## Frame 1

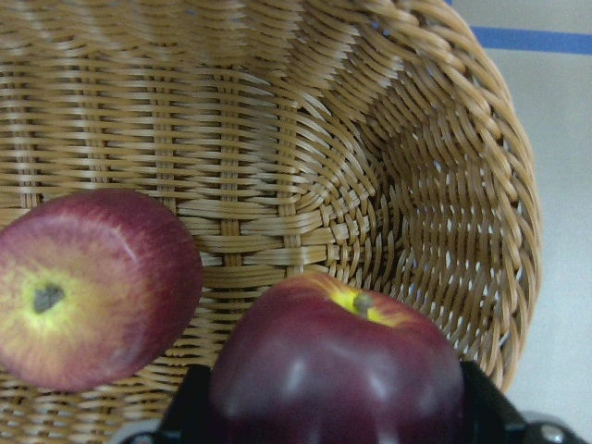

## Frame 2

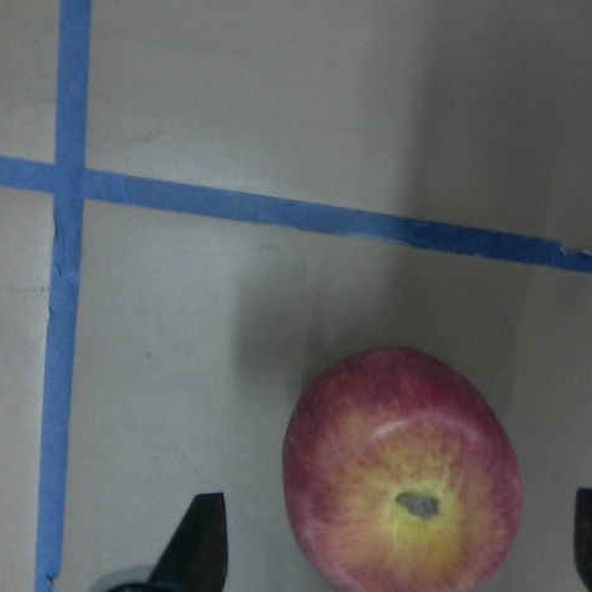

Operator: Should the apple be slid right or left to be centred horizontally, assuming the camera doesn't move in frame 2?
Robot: Left
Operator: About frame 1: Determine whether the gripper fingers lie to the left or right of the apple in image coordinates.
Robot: Right
